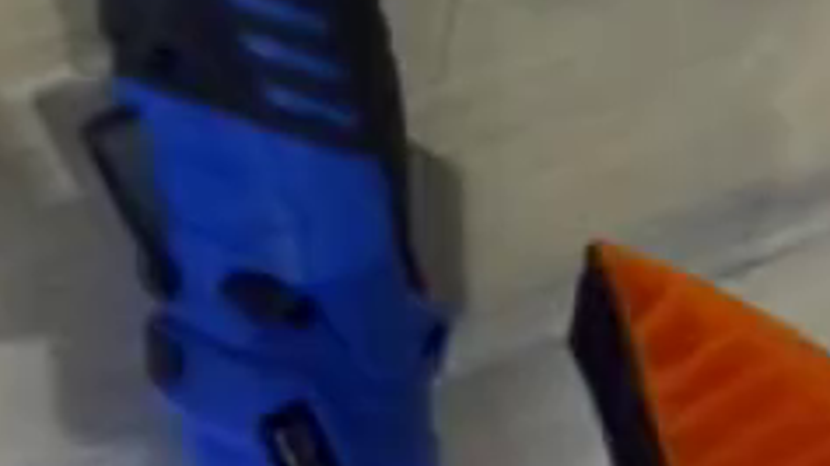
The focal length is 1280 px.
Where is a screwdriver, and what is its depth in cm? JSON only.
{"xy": [267, 261], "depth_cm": 21.7}
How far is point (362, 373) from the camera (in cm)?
22.5
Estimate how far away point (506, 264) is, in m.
0.272
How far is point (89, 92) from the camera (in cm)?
24.6
